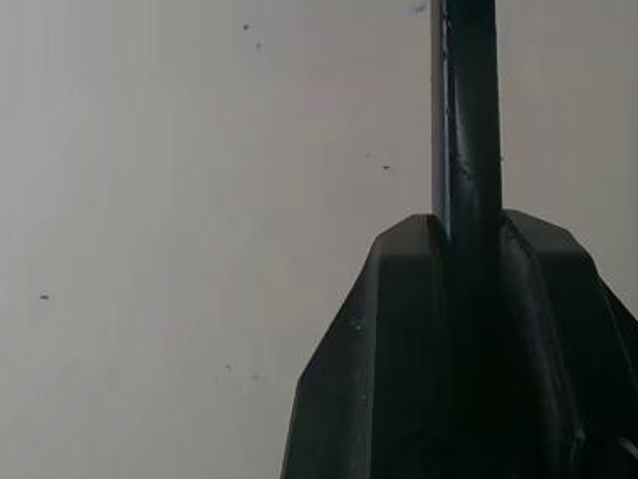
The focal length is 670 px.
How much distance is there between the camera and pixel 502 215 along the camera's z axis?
0.09 meters

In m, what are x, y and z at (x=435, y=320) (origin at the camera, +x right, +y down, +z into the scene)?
(0.012, 0.008, 0.067)

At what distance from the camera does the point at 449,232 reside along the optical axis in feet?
0.28

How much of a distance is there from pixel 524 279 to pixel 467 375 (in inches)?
0.55

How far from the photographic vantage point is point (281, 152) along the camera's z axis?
147 mm

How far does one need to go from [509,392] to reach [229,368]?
68 millimetres

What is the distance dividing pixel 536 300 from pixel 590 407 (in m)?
0.01

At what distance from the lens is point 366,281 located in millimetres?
75

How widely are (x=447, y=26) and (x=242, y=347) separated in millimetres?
74

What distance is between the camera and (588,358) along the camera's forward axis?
0.06m

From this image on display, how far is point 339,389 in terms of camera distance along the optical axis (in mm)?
66

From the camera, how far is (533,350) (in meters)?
0.07

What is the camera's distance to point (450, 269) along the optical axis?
0.273ft

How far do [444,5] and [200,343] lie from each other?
0.08 meters

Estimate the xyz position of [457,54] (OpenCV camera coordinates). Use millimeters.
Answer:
(19, -26, 89)

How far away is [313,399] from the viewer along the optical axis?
0.07m

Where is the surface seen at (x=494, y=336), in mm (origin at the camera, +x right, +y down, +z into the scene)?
(21, 12, 80)
